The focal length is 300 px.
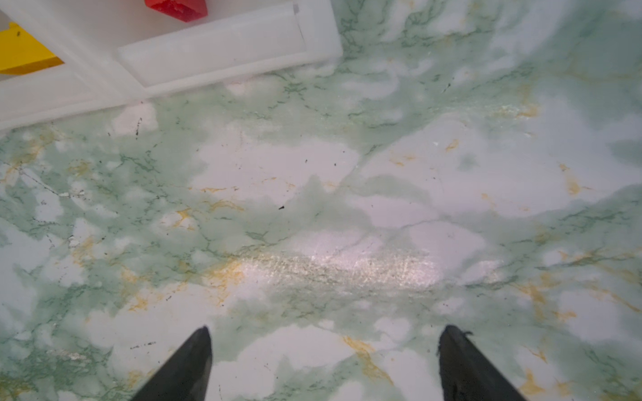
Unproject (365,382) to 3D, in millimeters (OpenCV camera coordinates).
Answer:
(30, 113, 213)

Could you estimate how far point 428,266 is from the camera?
18.1cm

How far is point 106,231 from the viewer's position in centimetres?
23.4

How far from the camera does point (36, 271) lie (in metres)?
0.263

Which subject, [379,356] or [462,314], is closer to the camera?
[462,314]

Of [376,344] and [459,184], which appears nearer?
[459,184]

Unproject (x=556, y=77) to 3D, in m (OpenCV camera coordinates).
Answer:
(0.114, -0.056, 0.141)

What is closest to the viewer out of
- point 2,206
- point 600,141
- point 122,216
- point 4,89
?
point 600,141

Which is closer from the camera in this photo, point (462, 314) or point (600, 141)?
point (600, 141)

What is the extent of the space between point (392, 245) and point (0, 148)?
0.307 m

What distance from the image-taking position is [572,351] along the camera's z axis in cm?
17.5

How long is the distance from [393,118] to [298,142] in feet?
0.184

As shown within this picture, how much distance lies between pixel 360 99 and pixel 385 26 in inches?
1.45

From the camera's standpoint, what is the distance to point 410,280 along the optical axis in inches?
7.33

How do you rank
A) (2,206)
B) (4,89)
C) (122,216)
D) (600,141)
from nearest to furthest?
1. (600,141)
2. (4,89)
3. (122,216)
4. (2,206)

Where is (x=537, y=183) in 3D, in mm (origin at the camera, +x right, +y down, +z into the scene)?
(112, -9, 156)

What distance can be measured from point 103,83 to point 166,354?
0.196 m

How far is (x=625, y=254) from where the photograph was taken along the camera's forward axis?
0.510 ft

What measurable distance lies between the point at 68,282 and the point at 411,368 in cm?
27.4

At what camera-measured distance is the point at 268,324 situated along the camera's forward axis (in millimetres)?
220

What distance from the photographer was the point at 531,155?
6.02 inches

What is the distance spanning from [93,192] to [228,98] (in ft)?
0.436

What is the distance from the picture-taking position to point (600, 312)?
0.166 meters
